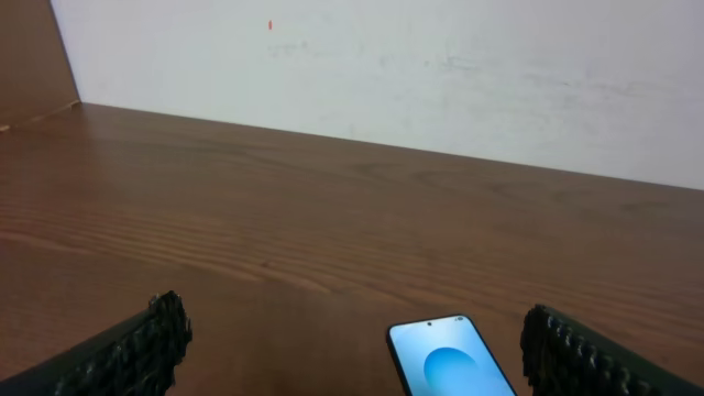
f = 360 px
Tell me whether the jaws would still fall short of the phone once pushed 20 centimetres along their axis.
No.
lateral offset of the phone from the gripper fingers? I need it in centimetres. Round it.
Right 7 centimetres.
What's the tool-frame vertical offset between the gripper's line and the phone? I need it in centimetres. Round it.
Down 15 centimetres.
